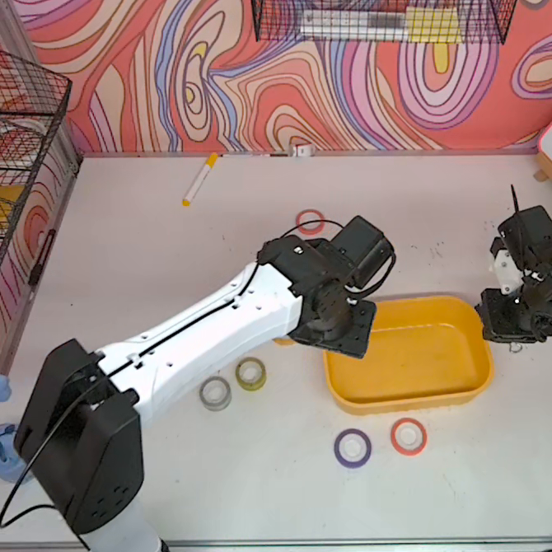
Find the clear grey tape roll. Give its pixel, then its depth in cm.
(214, 391), 90.7 cm
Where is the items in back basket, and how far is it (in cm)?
(320, 23), 83.3 cm
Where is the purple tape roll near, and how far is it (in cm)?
(352, 448), 85.7 cm
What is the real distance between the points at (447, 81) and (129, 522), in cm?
88.7
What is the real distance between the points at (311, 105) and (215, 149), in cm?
22.3
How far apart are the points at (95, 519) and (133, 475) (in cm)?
4.3
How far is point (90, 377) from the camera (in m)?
0.469
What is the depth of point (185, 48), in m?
1.080
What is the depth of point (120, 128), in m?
1.212
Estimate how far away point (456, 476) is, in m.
0.838
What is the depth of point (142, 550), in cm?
62.1
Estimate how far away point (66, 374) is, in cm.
45.1
